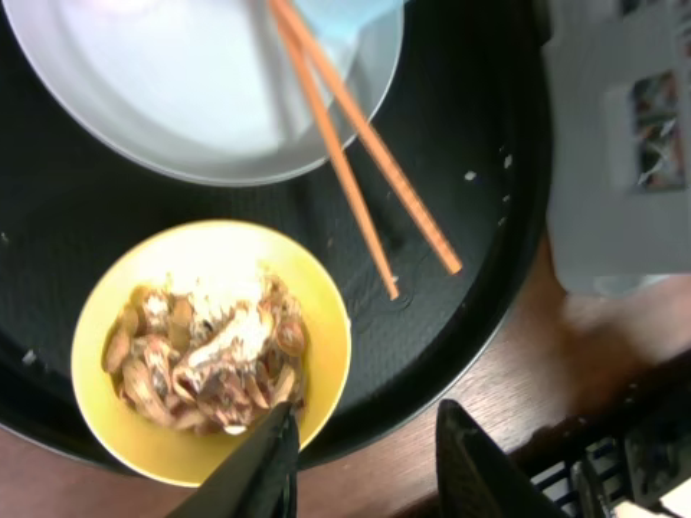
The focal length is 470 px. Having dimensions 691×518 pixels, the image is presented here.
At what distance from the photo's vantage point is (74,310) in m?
0.238

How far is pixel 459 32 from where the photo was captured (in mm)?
292

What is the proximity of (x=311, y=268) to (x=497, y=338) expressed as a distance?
0.157m

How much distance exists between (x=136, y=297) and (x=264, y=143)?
10.3cm

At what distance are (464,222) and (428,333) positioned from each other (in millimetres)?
76

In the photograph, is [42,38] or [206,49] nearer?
[42,38]

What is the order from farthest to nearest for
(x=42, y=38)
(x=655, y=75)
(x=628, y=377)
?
(x=628, y=377) → (x=655, y=75) → (x=42, y=38)

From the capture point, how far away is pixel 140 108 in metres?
0.237

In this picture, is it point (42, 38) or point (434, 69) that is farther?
point (434, 69)

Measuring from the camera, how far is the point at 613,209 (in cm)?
27.4

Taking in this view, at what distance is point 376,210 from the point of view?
0.284 m

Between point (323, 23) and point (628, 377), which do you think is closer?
point (323, 23)

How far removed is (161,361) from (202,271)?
48mm

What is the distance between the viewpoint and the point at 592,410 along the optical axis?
35.0cm

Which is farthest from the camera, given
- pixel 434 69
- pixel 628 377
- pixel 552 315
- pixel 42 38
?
pixel 628 377

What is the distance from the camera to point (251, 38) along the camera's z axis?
9.93 inches

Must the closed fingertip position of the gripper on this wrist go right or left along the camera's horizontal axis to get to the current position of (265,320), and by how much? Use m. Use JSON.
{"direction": "left", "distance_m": 0.047}

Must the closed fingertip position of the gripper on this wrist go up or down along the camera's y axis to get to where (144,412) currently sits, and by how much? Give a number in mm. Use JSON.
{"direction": "down", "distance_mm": 38}

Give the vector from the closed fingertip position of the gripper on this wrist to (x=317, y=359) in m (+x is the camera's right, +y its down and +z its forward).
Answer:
(-0.019, 0.020, 0.158)

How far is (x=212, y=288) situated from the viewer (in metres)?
0.246

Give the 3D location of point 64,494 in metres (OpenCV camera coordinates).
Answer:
(-0.143, 0.120, 0.243)

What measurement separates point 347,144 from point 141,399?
6.37 inches

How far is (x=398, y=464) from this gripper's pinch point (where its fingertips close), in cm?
23.0

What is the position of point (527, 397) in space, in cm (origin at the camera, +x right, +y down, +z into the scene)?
(13.2, 10.0, 33.0)

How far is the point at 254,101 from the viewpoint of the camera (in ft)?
0.837

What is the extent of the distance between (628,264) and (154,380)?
0.889 ft

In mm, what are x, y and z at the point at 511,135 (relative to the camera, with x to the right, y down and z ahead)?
(111, -82, 307)
